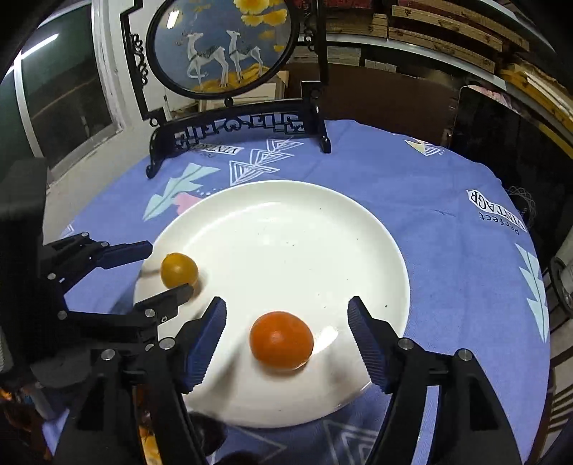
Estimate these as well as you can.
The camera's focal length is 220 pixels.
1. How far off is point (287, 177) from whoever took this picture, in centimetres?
34.0 centimetres
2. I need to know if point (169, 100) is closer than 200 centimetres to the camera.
Yep
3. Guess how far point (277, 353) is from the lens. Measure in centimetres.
13.0 centimetres
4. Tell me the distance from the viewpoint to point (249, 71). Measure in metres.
0.325 metres
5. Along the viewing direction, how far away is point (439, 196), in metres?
0.285 metres
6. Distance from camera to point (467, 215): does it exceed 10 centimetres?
Yep
